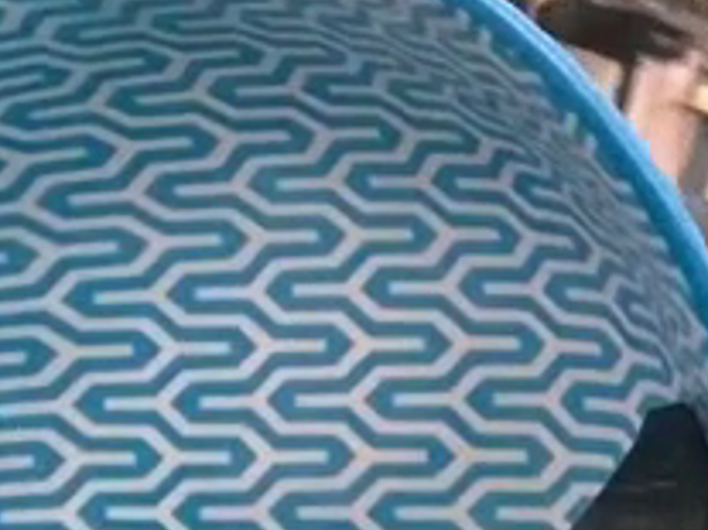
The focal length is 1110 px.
What is the depth value of the surface at 165,155? No need to be exact. 14 centimeters
Can you tell how far the surface at 425,254 is from the camera? No need to be exact. 14 centimeters
The surface at 566,179 — depth? No need to be exact. 12 centimeters
Distance between the surface at 241,442 and the surface at 579,487 please
No need to be exact. 4 centimeters
The surface at 596,364 is how far from the camera? No need to be exact. 13 centimeters
